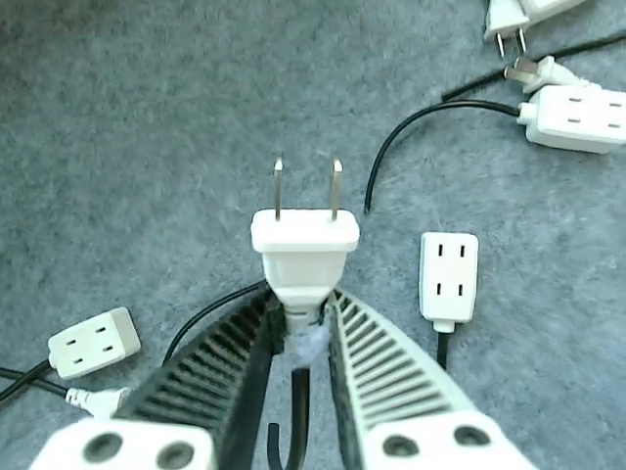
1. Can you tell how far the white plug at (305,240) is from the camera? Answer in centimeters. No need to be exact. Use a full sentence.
The white plug at (305,240) lies at roughly 10 centimeters from the camera.
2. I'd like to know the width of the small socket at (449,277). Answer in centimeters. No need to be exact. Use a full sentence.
The width of the small socket at (449,277) is 3 centimeters.
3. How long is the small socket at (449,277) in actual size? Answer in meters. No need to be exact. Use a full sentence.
The longest visible dimension of the small socket at (449,277) is 0.05 meters.
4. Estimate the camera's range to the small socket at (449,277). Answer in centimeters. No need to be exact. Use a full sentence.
In this image, the depth of the small socket at (449,277) is roughly 25 centimeters.
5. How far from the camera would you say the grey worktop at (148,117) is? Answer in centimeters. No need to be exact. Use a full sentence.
From the viewpoint of this photo, the grey worktop at (148,117) is 29 centimeters away.
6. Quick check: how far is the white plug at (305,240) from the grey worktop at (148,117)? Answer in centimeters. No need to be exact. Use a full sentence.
The 3D distance between the white plug at (305,240) and the grey worktop at (148,117) comes to 23 centimeters.
